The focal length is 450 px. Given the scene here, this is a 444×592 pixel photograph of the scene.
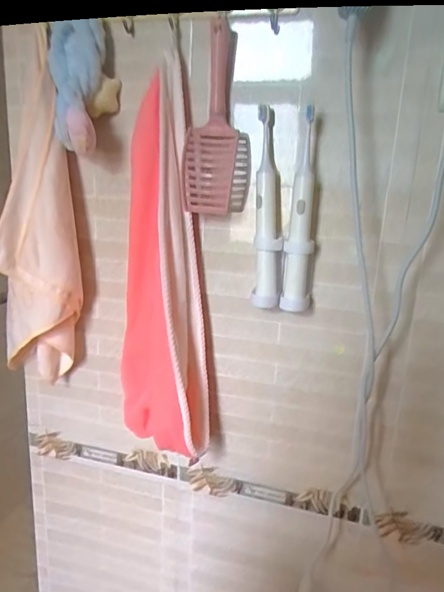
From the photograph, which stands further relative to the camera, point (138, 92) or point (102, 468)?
point (102, 468)

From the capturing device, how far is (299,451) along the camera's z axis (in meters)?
0.689

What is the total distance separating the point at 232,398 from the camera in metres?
0.704

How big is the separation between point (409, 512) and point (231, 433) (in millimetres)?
286

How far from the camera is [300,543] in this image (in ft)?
2.343

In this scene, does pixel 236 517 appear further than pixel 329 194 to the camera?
Yes

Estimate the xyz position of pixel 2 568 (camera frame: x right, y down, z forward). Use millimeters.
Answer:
(-788, 975, 1619)

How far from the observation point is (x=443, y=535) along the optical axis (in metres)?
0.661

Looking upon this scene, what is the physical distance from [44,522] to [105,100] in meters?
0.779

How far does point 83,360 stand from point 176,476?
0.837 ft

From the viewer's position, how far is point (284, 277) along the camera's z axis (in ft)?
1.981

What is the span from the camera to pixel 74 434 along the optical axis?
813 millimetres

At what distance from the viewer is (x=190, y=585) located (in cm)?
77.0

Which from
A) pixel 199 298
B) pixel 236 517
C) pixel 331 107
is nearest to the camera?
pixel 331 107

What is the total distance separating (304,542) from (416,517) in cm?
17.5

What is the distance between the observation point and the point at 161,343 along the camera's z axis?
640 mm

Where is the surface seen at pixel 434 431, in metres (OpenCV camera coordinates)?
(0.292, 0.187, 0.621)

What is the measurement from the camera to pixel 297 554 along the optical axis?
716 millimetres

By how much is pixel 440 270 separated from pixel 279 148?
263 millimetres

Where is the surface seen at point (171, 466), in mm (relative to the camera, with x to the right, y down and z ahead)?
(-86, 289, 768)

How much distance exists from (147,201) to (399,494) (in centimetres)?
55.4

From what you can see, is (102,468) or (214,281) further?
(102,468)

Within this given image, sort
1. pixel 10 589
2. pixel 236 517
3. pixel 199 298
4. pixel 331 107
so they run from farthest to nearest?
1. pixel 10 589
2. pixel 236 517
3. pixel 199 298
4. pixel 331 107
